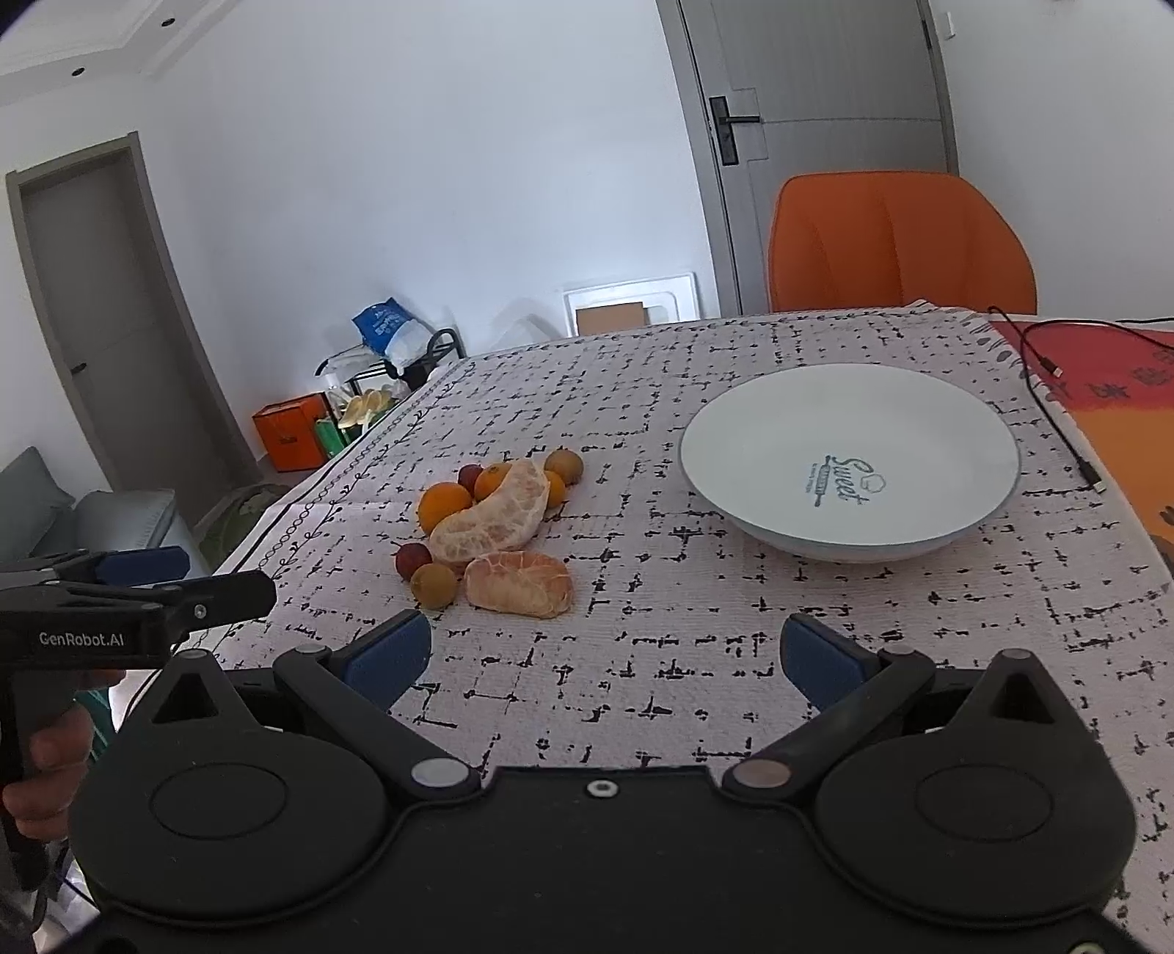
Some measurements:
- need width of the peeled citrus segment at pixel (527, 584)
- 34mm
- Depth of the peeled citrus segment at pixel (527, 584) from the viewer?
- 284mm
- what depth is the white plate at
- 331mm
- Distance from the peeled citrus segment at pixel (527, 584) to the white plate at pixel (829, 461)?
- 202mm
